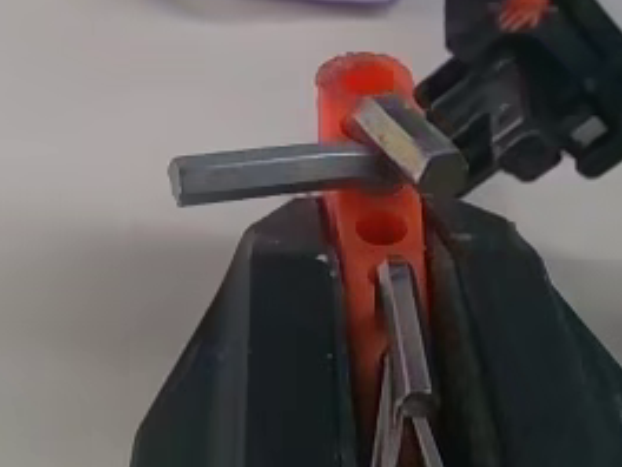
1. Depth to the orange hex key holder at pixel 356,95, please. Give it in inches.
3.5 inches
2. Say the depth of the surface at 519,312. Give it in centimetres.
7.2 centimetres
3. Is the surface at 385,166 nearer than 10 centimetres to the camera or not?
yes
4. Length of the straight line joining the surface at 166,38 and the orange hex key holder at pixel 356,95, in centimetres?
27.1 centimetres
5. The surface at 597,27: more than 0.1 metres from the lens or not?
yes
